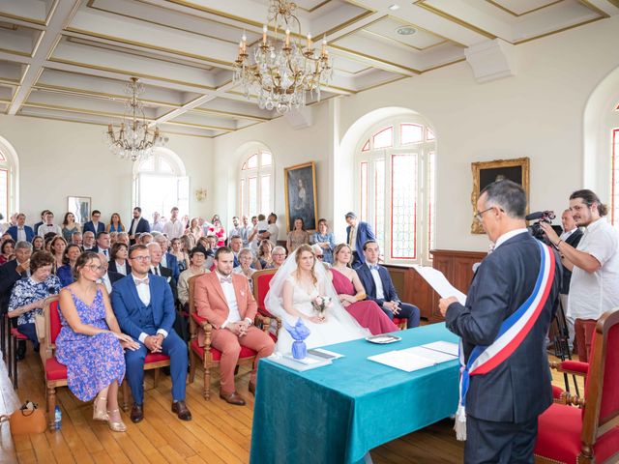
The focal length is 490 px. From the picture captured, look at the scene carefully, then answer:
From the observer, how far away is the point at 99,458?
3354 mm

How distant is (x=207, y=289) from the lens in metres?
4.74

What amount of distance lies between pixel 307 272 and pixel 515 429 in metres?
3.21

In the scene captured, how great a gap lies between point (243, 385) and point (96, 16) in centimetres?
510

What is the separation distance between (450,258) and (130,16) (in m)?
5.78

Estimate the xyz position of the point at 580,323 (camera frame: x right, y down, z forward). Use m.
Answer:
(2.17, 0.73, 3.93)

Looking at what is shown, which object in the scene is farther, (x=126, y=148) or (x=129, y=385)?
(x=126, y=148)

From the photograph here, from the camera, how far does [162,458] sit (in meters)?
3.35

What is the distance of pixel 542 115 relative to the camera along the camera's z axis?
659cm

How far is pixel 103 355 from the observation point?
3.85 metres

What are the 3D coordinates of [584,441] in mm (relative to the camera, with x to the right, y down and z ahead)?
(1260, 959, 2252)

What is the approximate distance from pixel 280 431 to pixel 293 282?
2.42 meters

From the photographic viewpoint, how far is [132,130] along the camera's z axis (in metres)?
9.53

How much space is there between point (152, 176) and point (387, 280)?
9835 millimetres

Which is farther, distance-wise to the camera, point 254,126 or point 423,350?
point 254,126

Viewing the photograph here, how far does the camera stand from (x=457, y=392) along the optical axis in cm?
283

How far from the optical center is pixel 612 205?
20.8 ft

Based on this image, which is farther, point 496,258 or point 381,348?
point 381,348

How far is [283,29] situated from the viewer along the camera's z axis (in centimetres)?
641

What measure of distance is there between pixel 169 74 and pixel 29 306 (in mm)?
5262

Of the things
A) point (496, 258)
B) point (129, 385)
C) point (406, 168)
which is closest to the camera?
point (496, 258)

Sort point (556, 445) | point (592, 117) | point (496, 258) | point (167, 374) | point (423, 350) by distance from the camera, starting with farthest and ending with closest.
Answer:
point (592, 117)
point (167, 374)
point (423, 350)
point (556, 445)
point (496, 258)

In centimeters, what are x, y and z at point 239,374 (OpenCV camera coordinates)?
(-74, 152, 522)
